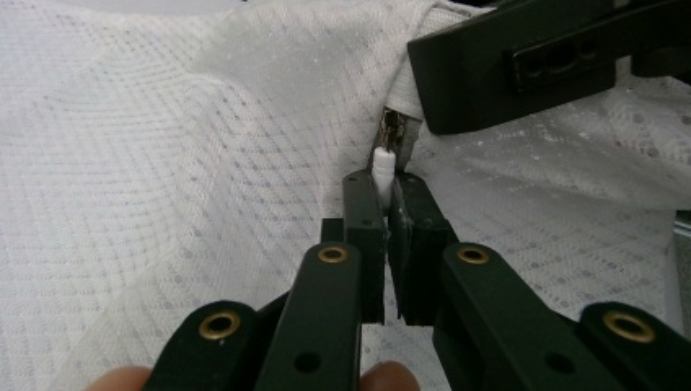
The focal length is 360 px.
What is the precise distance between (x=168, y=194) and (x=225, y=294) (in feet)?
0.177

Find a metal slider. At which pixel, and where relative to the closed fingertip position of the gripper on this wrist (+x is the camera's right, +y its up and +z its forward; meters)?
(395, 129), offset (0.004, 0.021, -0.009)

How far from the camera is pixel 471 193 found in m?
0.113

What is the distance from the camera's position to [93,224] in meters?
0.140

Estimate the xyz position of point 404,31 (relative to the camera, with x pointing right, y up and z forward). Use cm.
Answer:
(1.6, 4.5, 9.6)

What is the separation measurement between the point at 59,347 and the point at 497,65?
0.520 ft

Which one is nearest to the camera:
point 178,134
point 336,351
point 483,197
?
point 336,351

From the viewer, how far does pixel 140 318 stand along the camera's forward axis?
0.380 feet

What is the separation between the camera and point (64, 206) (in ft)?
0.476

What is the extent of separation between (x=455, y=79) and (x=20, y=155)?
19.2 centimetres

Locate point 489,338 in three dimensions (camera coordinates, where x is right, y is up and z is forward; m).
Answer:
(0.022, -0.021, 0.053)

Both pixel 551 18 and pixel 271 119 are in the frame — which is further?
pixel 271 119

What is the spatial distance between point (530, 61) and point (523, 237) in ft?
0.173

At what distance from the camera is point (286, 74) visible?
0.133m

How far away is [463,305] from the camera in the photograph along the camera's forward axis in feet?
0.203

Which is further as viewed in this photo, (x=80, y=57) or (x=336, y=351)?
(x=80, y=57)

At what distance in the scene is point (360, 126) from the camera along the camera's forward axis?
10.7cm

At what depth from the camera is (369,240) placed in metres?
0.079
